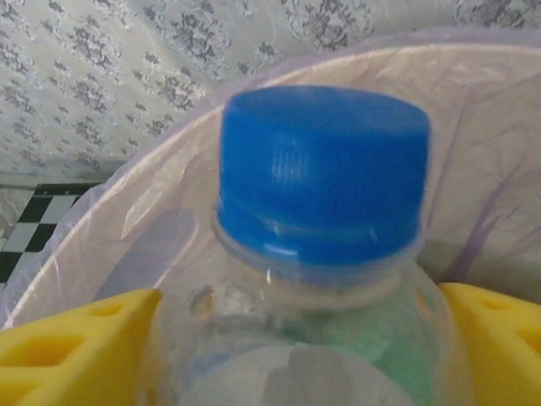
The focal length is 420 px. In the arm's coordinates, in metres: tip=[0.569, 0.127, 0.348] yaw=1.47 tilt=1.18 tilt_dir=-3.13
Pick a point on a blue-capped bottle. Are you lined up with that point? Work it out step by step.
Blue-capped bottle: at (312, 308)
Where the gripper would land if it went straight down: (300, 307)
Error right in the image ≈ 0.009 m
Error up in the image ≈ -0.010 m
Image right, in the arm's axes = (cos(yaw), sin(yaw)) = (cos(1.47), sin(1.47)) = (0.101, 0.995)
Image up, in the arm's axes = (-sin(yaw), cos(yaw)) = (-0.995, 0.101)
Move = error right × image right + error up × image up = 0.009 × (0.101, 0.995) + (-0.010) × (-0.995, 0.101) = (0.011, 0.008) m
Target = tip + move = (0.569, 0.127) + (0.011, 0.008) = (0.580, 0.135) m
Distance to move = √(0.011² + 0.008²) = 0.014 m
Lined up (within 0.02 m)? 0.014 < 0.02, so yes
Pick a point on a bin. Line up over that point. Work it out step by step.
Bin: at (508, 88)
Where the gripper would land if it went straight down: (300, 307)
Error right in the image ≈ 0.074 m
Error up in the image ≈ 0.084 m
Image right, in the arm's axes = (cos(yaw), sin(yaw)) = (cos(1.47), sin(1.47)) = (0.101, 0.995)
Image up, in the arm's axes = (-sin(yaw), cos(yaw)) = (-0.995, 0.101)
Move = error right × image right + error up × image up = 0.074 × (0.101, 0.995) + 0.084 × (-0.995, 0.101) = (-0.076, 0.082) m
Target = tip + move = (0.569, 0.127) + (-0.076, 0.082) = (0.493, 0.209) m
Distance to move = √((-0.076)² + 0.082²) = 0.112 m
Lined up already (within 0.02 m)? 0.112 ≥ 0.02, so no
